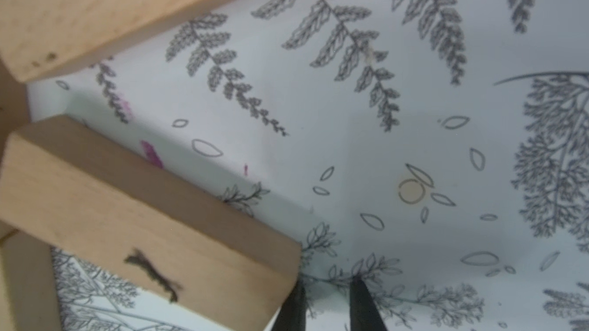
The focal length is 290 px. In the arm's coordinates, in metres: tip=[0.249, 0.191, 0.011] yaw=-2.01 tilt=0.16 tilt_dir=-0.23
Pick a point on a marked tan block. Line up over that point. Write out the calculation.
Marked tan block: pixel (80, 193)
Going straight down, the gripper lands at: (325, 292)
Offset right in the picture ≈ -0.059 m
Offset up in the picture ≈ 0.041 m
Picture right, in the arm's axes = (cos(yaw), sin(yaw)) = (cos(-2.01), sin(-2.01)) = (-0.425, -0.905)
Picture up, in the arm's axes = (-sin(yaw), cos(yaw)) = (0.905, -0.425)
Move = offset right × picture right + offset up × picture up = -0.059 × (-0.425, -0.905) + 0.041 × (0.905, -0.425) = (0.062, 0.036) m
Target = tip + move = (0.249, 0.191) + (0.062, 0.036) = (0.311, 0.227) m
Length of the move = √(0.062² + 0.036²) = 0.072 m
Lined up already (within 0.02 m)? 0.072 ≥ 0.02, so no
